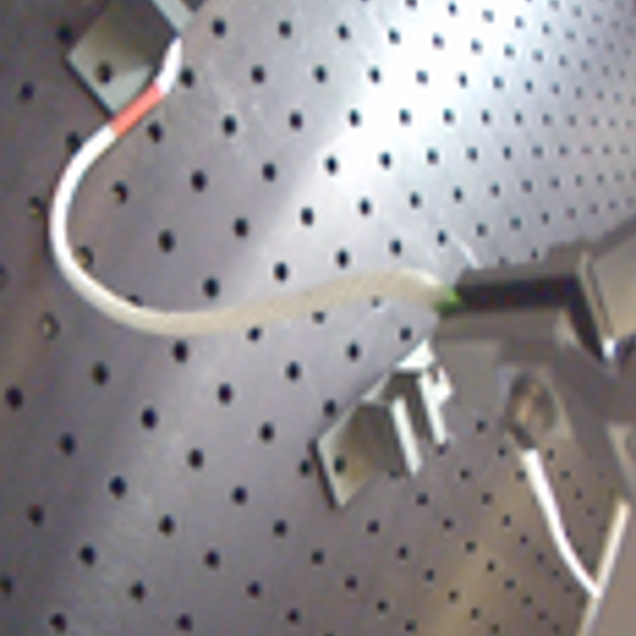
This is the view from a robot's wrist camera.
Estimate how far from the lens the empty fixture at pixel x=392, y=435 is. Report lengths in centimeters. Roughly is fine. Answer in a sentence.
The empty fixture at pixel x=392, y=435 lies at roughly 27 cm from the camera.
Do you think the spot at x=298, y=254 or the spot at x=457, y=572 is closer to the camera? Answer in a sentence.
Comparing the spot at x=298, y=254 with the spot at x=457, y=572, the nearer to the camera is the spot at x=298, y=254.
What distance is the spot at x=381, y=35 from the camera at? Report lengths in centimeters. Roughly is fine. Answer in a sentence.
From the lens, the spot at x=381, y=35 is about 29 cm away.
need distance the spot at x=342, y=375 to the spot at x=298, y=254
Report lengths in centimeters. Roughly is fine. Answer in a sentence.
Going straight from the spot at x=342, y=375 to the spot at x=298, y=254 covers 5 cm.
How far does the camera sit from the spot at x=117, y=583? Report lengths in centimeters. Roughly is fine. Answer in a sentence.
Along the camera's viewing axis, the spot at x=117, y=583 is 22 cm out.
